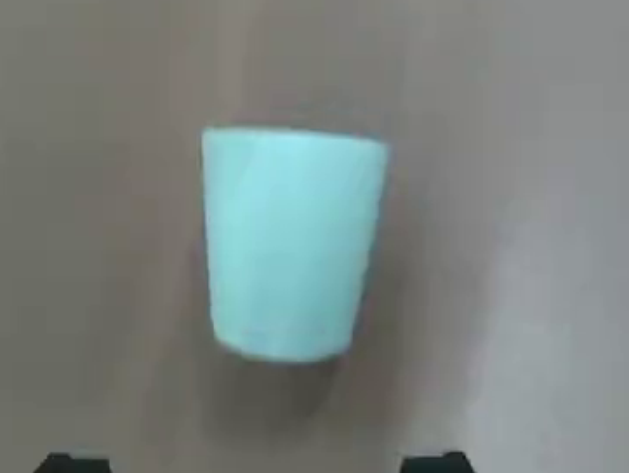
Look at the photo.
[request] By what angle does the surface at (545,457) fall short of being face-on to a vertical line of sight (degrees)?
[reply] roughly 0°
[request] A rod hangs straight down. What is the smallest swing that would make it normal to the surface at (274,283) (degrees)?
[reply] roughly 12°
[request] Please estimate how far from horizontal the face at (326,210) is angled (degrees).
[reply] roughly 30°
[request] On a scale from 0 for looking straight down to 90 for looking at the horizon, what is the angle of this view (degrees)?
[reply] roughly 9°
